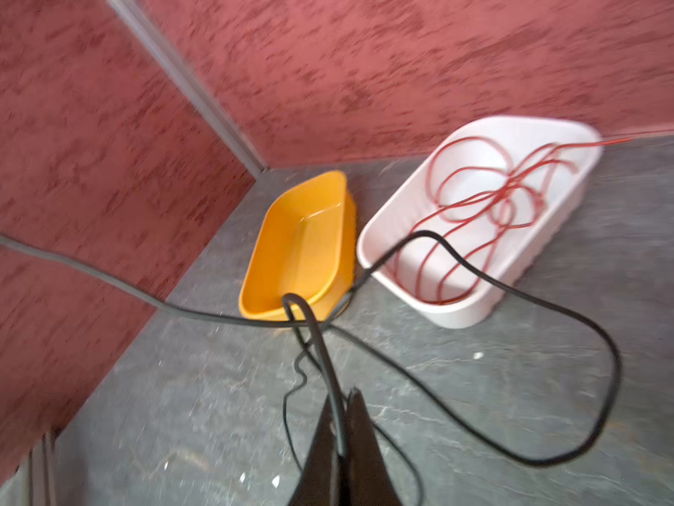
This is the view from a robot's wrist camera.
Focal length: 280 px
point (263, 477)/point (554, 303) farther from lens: Point (263, 477)
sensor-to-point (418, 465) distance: 10 in
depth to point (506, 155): 14 in
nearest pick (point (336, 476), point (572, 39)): Point (336, 476)
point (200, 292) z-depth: 24 in
